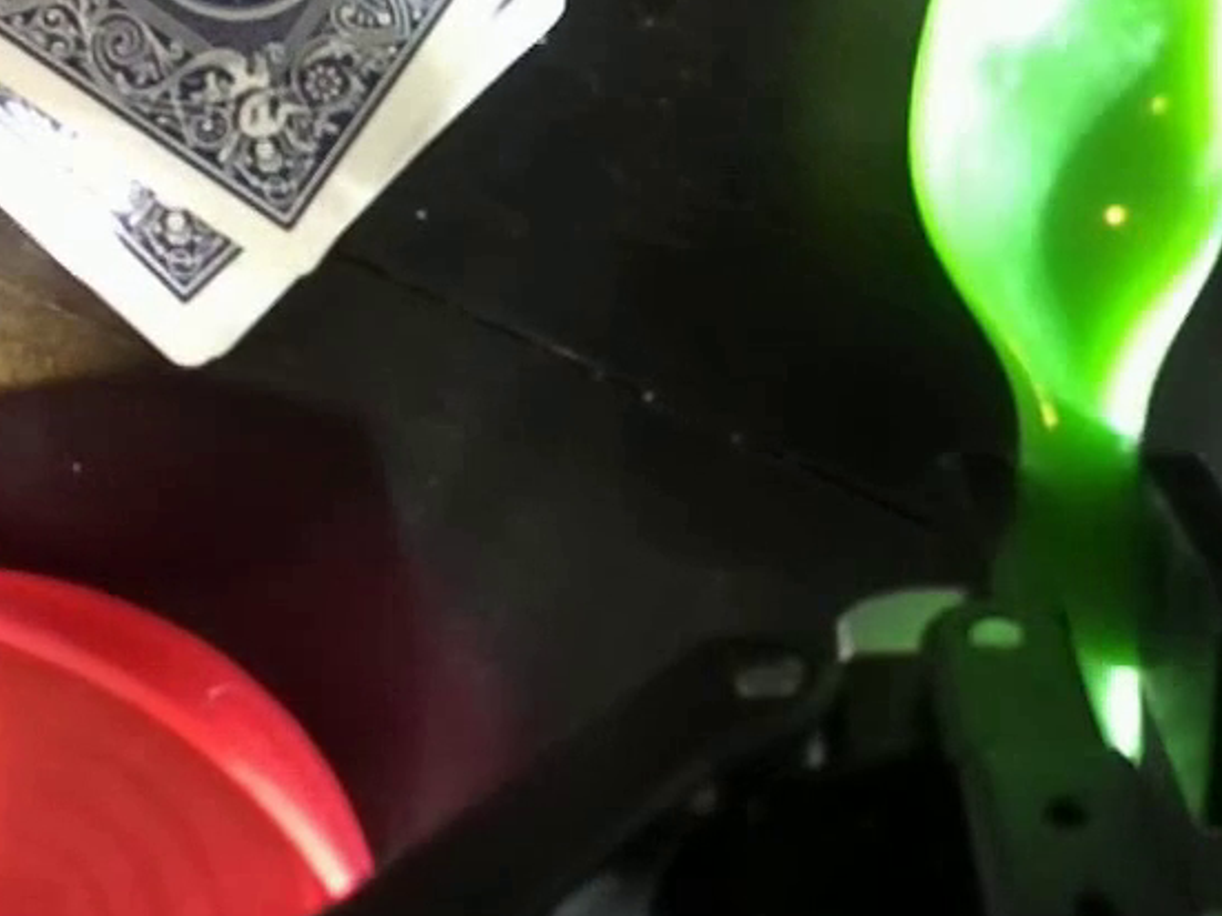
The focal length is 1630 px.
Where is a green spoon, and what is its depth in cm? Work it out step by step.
Position in the image: (1083, 34)
Endpoints: (933, 243), (1200, 287)
Apparent size = sqrt((1200 - 933)^2 + (287 - 243)^2) = 271 px
Actual size ≈ 2.6 cm
Depth = focal length * actual size / apparent size = 1630 * 2.6 / 271 = 15.6 cm
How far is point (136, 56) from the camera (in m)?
0.19
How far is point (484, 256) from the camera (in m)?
0.20
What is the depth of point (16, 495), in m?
0.20
